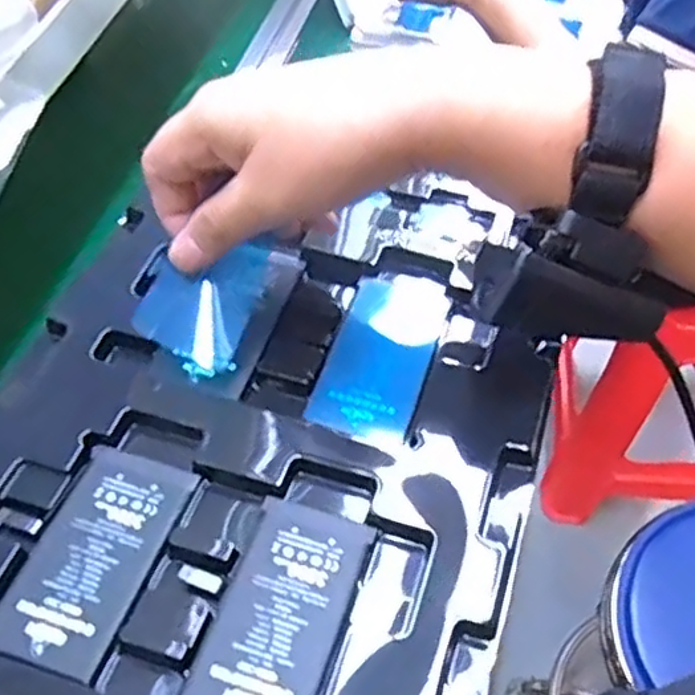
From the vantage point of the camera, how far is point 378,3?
89.3 centimetres

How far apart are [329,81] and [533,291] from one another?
0.345 ft

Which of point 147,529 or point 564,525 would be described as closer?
point 147,529

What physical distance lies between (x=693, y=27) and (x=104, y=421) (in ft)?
1.908

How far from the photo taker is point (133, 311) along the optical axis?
1.197ft

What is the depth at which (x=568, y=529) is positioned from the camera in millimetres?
1411

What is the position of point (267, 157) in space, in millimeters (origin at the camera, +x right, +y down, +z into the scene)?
(-29, -69, 294)

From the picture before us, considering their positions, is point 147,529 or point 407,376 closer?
point 147,529

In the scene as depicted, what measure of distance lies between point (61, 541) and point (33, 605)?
0.026m

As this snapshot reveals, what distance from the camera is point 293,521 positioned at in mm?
302

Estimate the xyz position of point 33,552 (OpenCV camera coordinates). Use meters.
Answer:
(-0.117, 0.077, 0.295)

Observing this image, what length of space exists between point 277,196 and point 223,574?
0.141 meters

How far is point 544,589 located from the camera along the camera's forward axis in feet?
4.430

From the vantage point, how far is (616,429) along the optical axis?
1280mm

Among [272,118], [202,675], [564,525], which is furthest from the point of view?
[564,525]

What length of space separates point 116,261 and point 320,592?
198mm

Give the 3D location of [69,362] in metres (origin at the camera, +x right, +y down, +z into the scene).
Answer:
(-0.119, 0.007, 0.345)

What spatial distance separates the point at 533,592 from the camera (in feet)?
4.505

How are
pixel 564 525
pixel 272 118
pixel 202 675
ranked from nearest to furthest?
pixel 202 675 → pixel 272 118 → pixel 564 525

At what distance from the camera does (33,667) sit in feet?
0.859

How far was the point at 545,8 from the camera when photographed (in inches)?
36.36

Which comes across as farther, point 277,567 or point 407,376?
point 407,376

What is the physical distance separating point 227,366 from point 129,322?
50 millimetres
